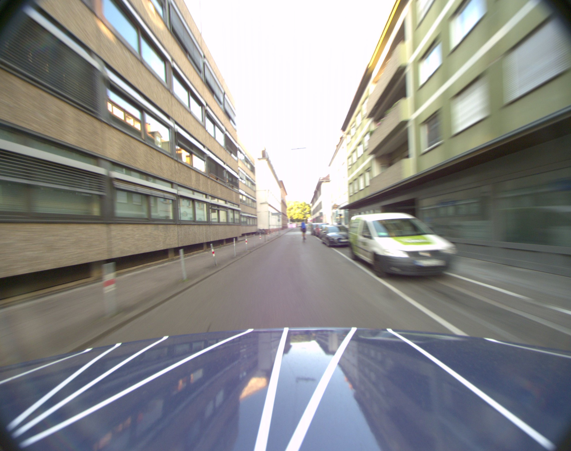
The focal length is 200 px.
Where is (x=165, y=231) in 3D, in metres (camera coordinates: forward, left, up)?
(8.63, 5.23, -0.17)

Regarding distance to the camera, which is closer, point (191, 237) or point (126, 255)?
point (126, 255)

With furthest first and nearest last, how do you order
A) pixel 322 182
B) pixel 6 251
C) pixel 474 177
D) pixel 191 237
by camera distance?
1. pixel 322 182
2. pixel 191 237
3. pixel 474 177
4. pixel 6 251

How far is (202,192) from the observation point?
39.7 ft

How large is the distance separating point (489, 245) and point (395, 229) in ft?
8.53

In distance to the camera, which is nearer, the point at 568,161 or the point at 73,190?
the point at 568,161

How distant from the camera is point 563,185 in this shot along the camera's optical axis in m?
4.36

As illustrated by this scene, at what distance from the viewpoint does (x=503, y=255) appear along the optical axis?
5.71 m

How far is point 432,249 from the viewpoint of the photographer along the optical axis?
16.0ft

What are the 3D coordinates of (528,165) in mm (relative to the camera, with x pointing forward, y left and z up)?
(4917, -5932, 1537)

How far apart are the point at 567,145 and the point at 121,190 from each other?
11456 mm

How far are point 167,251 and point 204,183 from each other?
17.2 feet

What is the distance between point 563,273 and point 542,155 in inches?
106

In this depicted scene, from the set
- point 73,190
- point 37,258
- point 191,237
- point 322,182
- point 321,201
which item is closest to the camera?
point 37,258

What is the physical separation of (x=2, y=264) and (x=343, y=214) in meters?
26.2

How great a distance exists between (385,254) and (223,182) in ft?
43.9

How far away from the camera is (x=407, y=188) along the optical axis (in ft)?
29.7

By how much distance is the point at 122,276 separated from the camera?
22.5 feet

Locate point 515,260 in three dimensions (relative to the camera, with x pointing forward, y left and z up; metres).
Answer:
(5.34, -6.09, -0.87)

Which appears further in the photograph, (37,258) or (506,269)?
(506,269)

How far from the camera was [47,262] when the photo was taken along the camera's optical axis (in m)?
4.59

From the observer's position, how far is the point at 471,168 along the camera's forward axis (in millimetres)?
5915

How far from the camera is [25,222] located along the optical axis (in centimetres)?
424
